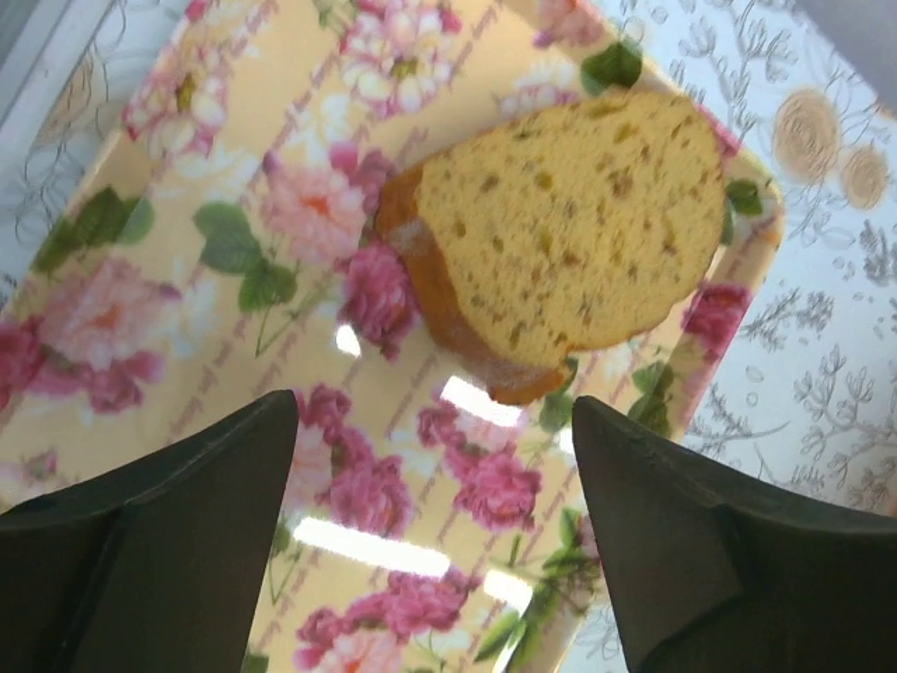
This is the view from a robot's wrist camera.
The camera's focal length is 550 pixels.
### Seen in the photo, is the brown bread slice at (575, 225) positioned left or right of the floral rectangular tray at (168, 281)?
Right.

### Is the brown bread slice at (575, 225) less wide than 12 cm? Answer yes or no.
Yes.

